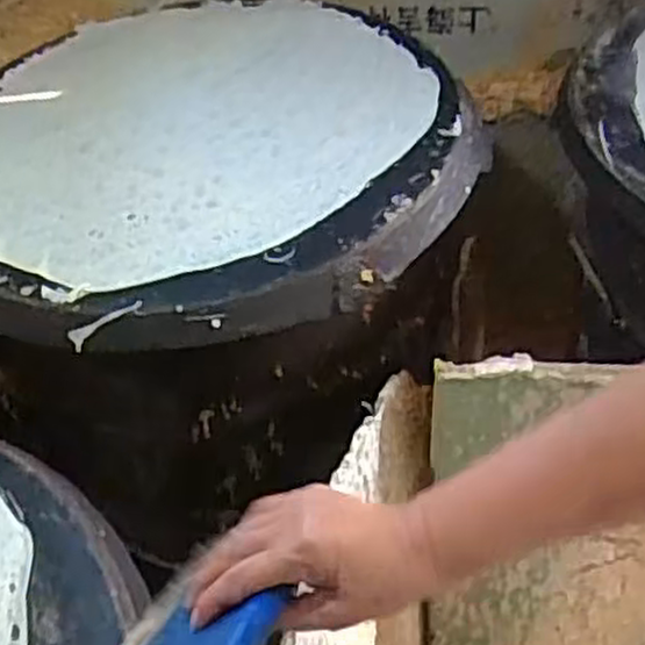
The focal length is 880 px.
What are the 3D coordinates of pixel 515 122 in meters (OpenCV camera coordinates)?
(0.299, -0.310, 1.363)

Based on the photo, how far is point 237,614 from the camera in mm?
448

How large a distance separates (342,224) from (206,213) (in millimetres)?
132

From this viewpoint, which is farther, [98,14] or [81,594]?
[98,14]

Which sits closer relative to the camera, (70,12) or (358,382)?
(358,382)

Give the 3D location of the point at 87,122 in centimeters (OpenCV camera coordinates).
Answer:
(-26.0, -22.1, 95.9)

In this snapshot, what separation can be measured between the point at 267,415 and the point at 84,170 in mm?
327

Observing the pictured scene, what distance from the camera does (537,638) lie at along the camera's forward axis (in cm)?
106.2

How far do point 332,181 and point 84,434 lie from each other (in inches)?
15.66

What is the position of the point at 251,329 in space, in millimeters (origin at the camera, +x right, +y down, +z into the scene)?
(-64, 6, 785)

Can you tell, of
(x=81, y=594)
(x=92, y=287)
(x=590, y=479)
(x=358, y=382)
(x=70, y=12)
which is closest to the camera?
(x=590, y=479)

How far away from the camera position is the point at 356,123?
0.920 metres

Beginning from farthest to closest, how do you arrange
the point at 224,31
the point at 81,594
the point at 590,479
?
the point at 224,31
the point at 81,594
the point at 590,479

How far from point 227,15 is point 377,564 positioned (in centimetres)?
85.7

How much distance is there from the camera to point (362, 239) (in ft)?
2.657

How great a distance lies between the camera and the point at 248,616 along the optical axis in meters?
0.439

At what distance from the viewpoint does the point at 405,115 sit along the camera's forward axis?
92.0cm

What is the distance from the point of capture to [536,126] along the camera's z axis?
4.445 ft

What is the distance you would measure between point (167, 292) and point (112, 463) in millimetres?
316

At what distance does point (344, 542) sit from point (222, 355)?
0.444 metres

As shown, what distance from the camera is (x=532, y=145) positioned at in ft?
4.441

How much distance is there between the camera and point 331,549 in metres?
0.451

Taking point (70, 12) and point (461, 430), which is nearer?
point (461, 430)
